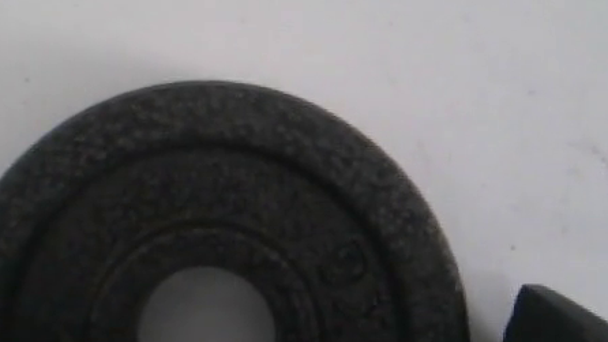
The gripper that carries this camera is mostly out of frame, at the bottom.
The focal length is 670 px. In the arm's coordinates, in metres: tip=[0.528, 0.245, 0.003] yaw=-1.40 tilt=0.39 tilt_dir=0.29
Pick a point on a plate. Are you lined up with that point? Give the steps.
Plate: pixel (346, 309)
Where the gripper would land: (232, 330)
Gap right in the picture ≈ 0.019 m
Gap up in the picture ≈ 0.007 m
Picture right, in the arm's axes = (cos(yaw), sin(yaw)) = (cos(-1.40), sin(-1.40)) = (0.170, -0.985)
Picture up, in the arm's axes = (-sin(yaw), cos(yaw)) = (0.985, 0.170)
Move = gap right * picture right + gap up * picture up = 0.019 * (0.170, -0.985) + 0.007 * (0.985, 0.170) = (0.010, -0.018) m
New position = tip + move = (0.528, 0.245) + (0.010, -0.018) = (0.538, 0.227) m
Distance to move = sqrt(0.010^2 + (-0.018)^2) = 0.021 m
Lined up (within 0.02 m)? 0.021 >= 0.02, so no
